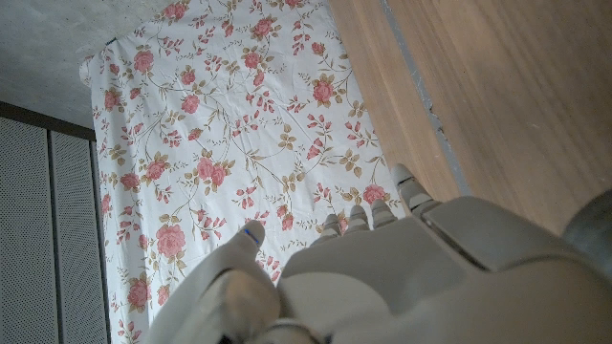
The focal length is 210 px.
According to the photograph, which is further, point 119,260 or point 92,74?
point 92,74

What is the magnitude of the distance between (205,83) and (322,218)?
1.649 feet

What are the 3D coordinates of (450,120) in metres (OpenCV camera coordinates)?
(0.146, -0.057, 0.214)

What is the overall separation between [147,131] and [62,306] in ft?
3.28

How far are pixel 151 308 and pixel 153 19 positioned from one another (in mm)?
885

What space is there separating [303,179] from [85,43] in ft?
3.73

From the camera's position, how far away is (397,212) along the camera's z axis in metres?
0.48

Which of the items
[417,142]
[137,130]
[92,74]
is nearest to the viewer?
[417,142]

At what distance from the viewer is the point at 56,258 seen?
1.02 m

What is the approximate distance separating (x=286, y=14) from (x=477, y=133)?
61.5cm

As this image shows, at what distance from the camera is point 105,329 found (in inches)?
41.93

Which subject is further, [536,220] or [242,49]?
[242,49]

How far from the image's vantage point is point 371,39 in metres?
0.36

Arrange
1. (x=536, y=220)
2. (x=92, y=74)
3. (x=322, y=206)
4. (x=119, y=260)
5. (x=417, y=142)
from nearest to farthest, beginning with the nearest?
1. (x=536, y=220)
2. (x=417, y=142)
3. (x=322, y=206)
4. (x=119, y=260)
5. (x=92, y=74)

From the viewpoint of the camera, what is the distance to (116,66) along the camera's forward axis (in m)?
0.75

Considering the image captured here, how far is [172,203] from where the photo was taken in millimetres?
586

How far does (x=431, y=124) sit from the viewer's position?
0.824 ft

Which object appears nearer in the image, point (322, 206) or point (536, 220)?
point (536, 220)

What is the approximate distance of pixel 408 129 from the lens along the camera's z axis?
0.32 m

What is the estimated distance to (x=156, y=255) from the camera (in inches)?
22.05

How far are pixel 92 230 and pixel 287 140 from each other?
1.30 metres

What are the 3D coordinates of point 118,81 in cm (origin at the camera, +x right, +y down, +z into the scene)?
(-64.9, -31.7, 73.1)

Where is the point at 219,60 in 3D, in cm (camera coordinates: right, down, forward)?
(-25.9, -33.2, 63.2)
